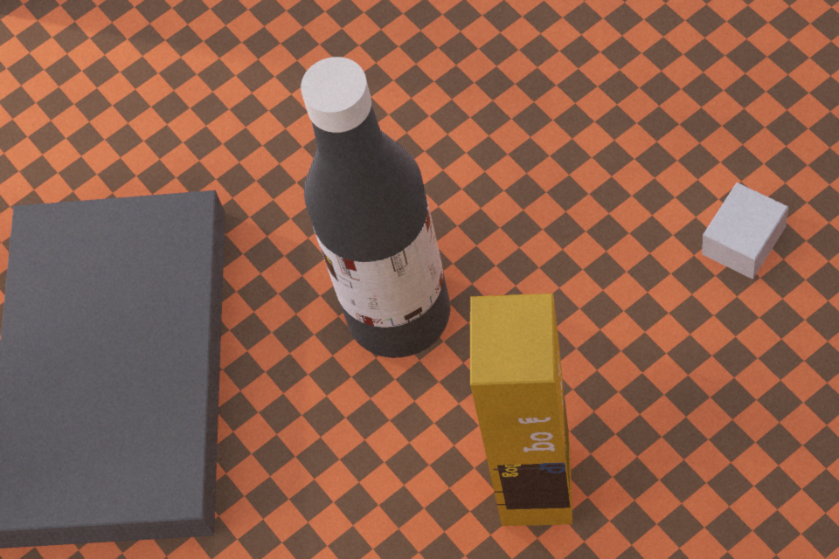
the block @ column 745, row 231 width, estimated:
3.5 centimetres.
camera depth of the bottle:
87.0 centimetres.
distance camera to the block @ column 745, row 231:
98.5 centimetres.
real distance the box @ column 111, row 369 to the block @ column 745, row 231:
35.8 centimetres.
